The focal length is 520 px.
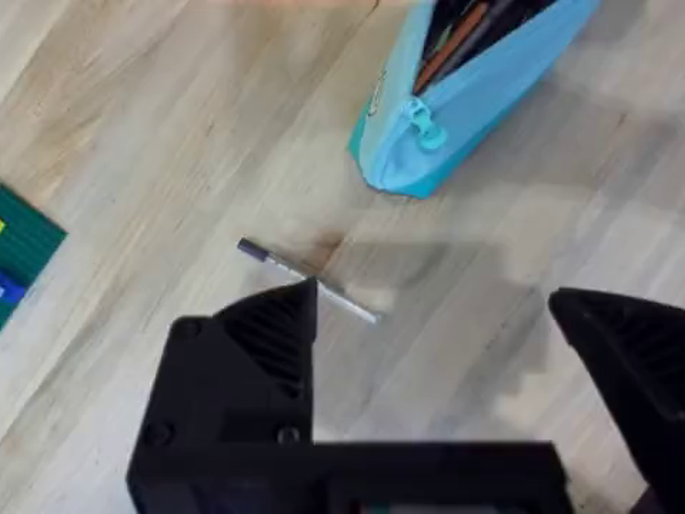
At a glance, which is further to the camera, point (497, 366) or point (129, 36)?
point (129, 36)

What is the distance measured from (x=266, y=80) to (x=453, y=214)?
0.19 metres

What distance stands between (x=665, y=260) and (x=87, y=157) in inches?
18.53

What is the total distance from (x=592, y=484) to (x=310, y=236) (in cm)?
28.2

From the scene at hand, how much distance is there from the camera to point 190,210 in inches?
16.80

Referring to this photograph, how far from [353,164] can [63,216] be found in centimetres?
25.0

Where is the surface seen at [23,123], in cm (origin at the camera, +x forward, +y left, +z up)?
(44.4, 28.0, 11.7)

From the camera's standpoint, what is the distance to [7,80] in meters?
0.45

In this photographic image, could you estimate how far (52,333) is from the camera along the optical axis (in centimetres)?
42.4

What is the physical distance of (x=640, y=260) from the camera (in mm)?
404

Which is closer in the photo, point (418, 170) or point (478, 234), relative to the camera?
point (418, 170)

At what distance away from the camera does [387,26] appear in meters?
0.43

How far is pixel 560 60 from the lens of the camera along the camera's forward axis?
1.384 ft

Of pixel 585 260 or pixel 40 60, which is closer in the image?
pixel 585 260

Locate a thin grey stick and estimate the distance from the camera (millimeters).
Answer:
(343, 300), 411 millimeters

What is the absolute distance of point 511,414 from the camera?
399mm

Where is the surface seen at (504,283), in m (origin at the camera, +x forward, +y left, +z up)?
(0.408, -0.125, -0.020)

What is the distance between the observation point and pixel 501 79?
1.166ft
